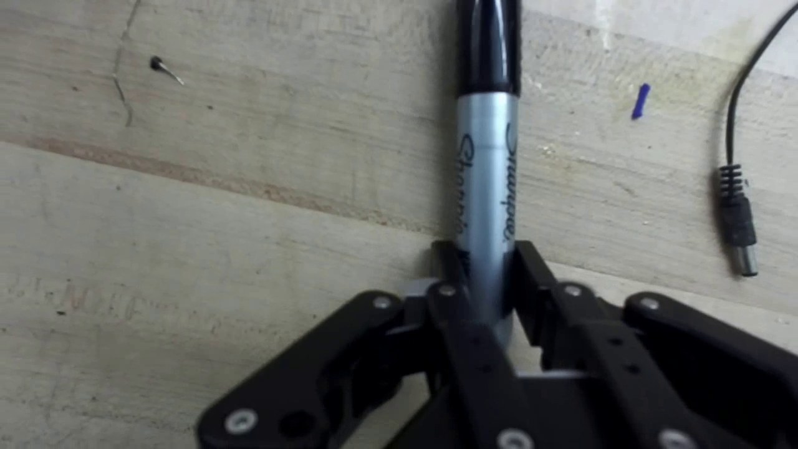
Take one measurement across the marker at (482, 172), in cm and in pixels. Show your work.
Actual size: about 2.0 cm
Edges: (458, 172), (516, 172)
Size in the image = 516 - 458 = 58 px
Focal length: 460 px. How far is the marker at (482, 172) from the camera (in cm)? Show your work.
Depth = focal length * actual size / size in the image = 460 * 2.0 / 58 = 15.9 cm
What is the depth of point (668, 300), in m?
0.120
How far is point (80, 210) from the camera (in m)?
0.165
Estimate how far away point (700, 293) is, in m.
0.182
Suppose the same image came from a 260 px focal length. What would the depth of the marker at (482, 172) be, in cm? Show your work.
Depth = focal length * actual size / size in the image = 260 * 2.0 / 58 = 9.0 cm
